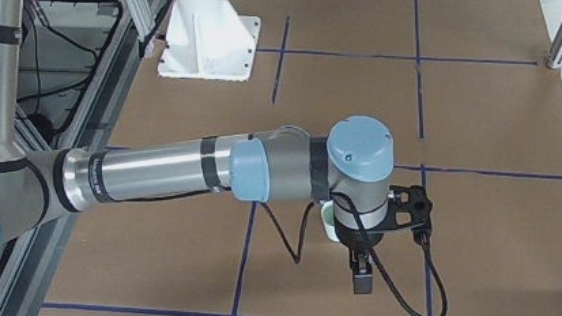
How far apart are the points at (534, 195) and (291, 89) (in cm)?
68.4
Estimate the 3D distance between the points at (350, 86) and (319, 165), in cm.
85.4
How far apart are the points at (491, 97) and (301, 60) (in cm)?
54.4
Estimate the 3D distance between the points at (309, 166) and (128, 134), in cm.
87.7
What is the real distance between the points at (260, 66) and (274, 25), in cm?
18.8
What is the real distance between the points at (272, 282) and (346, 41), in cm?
78.8
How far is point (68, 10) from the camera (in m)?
2.758
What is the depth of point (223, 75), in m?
1.409
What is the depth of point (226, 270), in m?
1.080
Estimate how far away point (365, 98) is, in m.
1.372
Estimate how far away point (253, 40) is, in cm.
148.0
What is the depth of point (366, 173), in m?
0.569
